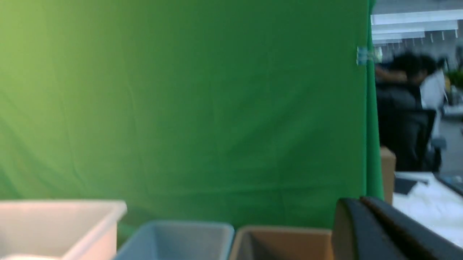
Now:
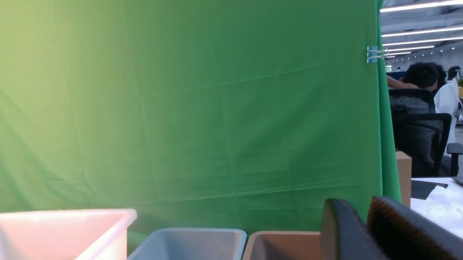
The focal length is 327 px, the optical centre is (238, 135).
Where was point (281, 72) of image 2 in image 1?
[272, 72]
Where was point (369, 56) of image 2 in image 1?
[358, 57]
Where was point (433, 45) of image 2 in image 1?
[424, 34]
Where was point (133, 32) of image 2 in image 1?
[124, 25]
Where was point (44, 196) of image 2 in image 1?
[33, 186]
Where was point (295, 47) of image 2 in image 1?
[287, 48]
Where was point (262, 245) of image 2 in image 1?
[249, 242]
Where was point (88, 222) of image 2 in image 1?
[77, 213]
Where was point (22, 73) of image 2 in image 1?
[10, 63]
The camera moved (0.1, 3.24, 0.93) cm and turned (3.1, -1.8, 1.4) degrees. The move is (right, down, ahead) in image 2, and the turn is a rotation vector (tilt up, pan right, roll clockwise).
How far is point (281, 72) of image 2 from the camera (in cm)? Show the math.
In image 1: (272, 72)
Lens distortion: small
With the camera's turn undone = (272, 72) rotated by (-3.1, 1.8, -1.4) degrees = (281, 89)
Shift in y = 89 - 72 = 17 px
Pixels from centre = 89 - 135 = -46 px
Depth = (focal length · move down - pixels from centre · move ahead) / shift = (327 · 3.24 - (-46) · 0.93) / 17 = (1059.48 - (-42.78)) / 17 = 1102.26 / 17 = 64.8 cm
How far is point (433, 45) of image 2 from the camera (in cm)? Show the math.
In image 1: (424, 34)
Lens distortion: small
With the camera's turn undone = (424, 34) rotated by (-3.1, 1.8, -1.4) degrees = (432, 47)
Shift in y = 47 - 45 = 2 px, too small to triangulate
Depth ≈ 422.6 cm
